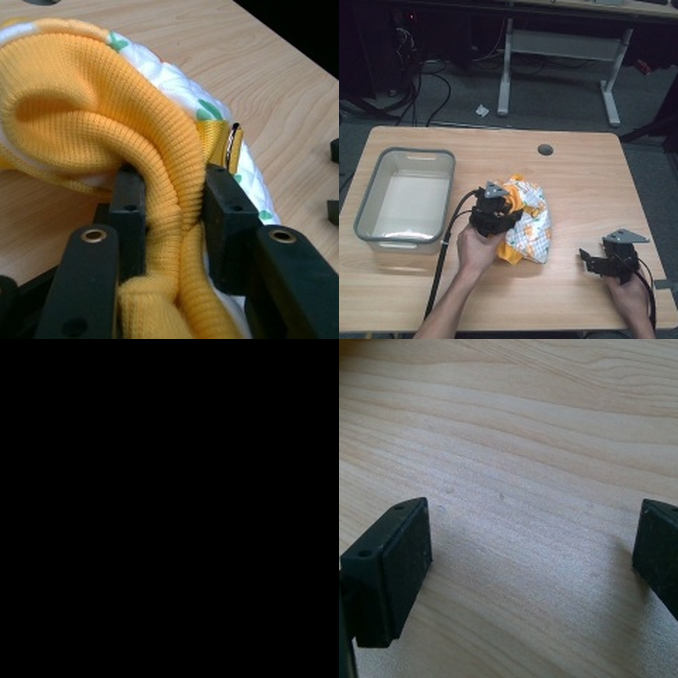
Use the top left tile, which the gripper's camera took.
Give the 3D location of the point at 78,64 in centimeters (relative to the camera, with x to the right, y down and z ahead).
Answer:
(-2.6, -3.0, 8.5)

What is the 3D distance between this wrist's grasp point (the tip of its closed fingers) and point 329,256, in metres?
0.176

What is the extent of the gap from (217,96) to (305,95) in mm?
115

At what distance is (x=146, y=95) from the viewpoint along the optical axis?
0.289 feet

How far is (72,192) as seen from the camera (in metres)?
0.195

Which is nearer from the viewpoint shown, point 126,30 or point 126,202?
point 126,202

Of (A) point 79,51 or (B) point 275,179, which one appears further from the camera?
(B) point 275,179

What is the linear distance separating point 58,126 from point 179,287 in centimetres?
5.7

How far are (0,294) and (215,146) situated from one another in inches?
3.17

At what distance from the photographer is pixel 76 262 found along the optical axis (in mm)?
59

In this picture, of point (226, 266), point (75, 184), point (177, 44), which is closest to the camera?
point (226, 266)

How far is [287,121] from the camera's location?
0.313 meters

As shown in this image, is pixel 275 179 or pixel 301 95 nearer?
pixel 275 179

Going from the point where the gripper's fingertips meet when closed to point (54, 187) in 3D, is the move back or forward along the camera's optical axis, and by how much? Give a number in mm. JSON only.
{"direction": "forward", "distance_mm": 79}

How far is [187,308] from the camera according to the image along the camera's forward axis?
7.7 cm

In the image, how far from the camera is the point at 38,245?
170 millimetres

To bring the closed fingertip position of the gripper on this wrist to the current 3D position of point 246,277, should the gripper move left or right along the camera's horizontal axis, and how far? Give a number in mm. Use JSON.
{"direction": "right", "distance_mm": 21}

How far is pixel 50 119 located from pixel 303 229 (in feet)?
0.696

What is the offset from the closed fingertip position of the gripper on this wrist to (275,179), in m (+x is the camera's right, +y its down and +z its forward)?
(0.088, 0.001, 0.147)

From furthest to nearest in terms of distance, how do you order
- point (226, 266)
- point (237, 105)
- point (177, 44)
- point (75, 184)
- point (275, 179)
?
point (177, 44), point (237, 105), point (275, 179), point (75, 184), point (226, 266)

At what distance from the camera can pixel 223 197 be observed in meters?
0.083

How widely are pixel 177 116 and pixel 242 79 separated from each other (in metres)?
0.264

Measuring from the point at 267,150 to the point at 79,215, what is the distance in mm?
175

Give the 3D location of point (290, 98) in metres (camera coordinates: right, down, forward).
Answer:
(0.127, -0.076, 0.339)

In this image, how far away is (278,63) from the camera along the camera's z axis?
375 millimetres

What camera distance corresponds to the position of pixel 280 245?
69 mm

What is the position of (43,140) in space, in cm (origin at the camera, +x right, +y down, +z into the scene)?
(-3.8, -0.9, 9.0)
